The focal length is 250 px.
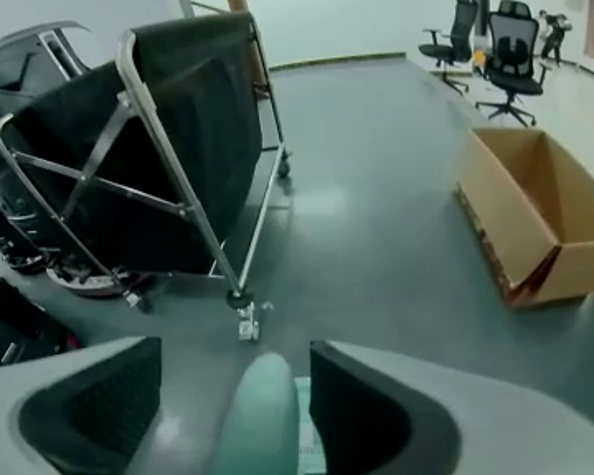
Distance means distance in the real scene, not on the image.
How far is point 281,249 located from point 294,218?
0.598ft

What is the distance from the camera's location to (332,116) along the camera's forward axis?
1.831 meters

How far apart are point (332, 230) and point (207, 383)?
73.0 cm

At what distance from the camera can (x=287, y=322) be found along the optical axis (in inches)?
31.47

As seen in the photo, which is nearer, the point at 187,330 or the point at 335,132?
the point at 187,330

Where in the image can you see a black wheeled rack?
(182, 155)

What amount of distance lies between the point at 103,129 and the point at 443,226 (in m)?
1.162

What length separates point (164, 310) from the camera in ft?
2.766

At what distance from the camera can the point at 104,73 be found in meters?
0.266

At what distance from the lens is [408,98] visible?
1.972 m

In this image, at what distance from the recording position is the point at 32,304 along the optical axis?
54.0 centimetres

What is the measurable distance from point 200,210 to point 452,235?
961 millimetres

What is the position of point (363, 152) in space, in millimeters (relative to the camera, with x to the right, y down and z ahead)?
(400, -484, 1425)

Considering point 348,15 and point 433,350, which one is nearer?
point 433,350

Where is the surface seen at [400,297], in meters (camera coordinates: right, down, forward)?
(0.342, 0.197, 0.825)

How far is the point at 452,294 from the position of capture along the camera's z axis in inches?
31.80

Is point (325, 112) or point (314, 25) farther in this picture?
point (314, 25)

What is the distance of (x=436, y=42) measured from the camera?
99.94 inches
